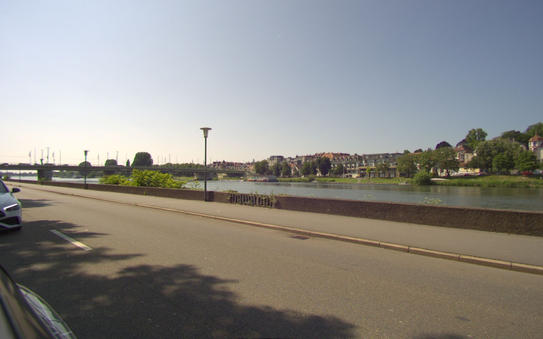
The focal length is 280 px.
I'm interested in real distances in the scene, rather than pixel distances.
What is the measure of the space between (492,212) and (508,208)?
12.6 inches

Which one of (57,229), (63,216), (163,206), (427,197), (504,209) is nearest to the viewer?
(504,209)

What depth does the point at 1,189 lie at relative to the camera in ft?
27.5

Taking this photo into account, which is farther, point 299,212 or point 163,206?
point 163,206

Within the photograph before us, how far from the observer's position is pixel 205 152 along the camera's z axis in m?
15.4

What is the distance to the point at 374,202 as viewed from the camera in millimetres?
9281

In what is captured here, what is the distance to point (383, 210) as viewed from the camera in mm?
9045

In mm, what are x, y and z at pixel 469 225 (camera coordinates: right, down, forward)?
(5413, 1478, 7535)

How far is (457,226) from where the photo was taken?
7727 mm

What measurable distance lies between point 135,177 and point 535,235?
892 inches

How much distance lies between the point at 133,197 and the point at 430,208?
17.1m

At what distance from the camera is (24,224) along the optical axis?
8334mm

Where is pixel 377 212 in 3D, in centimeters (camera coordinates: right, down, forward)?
(360, 139, 919)

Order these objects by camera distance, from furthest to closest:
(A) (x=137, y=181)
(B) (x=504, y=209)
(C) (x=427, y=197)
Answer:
(A) (x=137, y=181) > (C) (x=427, y=197) > (B) (x=504, y=209)

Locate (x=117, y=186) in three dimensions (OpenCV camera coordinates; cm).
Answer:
(-1257, 147, 2367)

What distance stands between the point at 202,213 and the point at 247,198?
9.57 ft

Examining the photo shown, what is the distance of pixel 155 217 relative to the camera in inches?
415

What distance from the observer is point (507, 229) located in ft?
23.1

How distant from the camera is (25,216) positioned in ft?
32.7

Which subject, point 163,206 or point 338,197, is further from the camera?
point 163,206

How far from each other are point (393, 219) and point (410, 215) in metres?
0.49

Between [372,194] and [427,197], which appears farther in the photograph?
[372,194]

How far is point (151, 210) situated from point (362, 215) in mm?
9009
